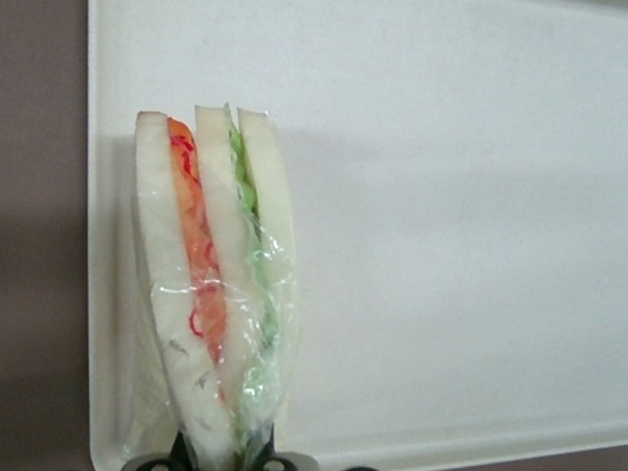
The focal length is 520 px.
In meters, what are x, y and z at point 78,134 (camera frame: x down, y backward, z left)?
(-0.044, -0.221, 0.103)

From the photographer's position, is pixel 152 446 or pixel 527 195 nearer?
pixel 152 446

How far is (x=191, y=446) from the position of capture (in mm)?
122

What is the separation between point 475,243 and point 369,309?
0.072m

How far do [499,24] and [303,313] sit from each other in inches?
7.32

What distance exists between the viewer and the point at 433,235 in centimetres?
28.2

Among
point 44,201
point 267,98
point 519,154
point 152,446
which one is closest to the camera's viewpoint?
point 152,446

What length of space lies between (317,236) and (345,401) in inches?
3.62

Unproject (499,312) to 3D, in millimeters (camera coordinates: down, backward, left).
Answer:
(45, -303, -108)

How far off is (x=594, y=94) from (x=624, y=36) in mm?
39

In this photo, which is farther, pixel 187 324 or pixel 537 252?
pixel 537 252

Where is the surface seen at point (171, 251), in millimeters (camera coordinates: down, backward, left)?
(4, -127, 35)

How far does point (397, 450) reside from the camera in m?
0.294

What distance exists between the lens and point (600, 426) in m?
0.340

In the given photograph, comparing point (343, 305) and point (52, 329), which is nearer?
point (52, 329)

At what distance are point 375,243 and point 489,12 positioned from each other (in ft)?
0.448

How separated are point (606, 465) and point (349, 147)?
27.8 centimetres

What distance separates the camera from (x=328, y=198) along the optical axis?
0.260 metres

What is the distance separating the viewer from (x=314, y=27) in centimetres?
24.5

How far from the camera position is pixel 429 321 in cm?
28.9

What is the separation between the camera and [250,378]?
125 millimetres

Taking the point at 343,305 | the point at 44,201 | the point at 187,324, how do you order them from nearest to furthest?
the point at 187,324
the point at 44,201
the point at 343,305

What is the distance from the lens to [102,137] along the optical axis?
8.82 inches
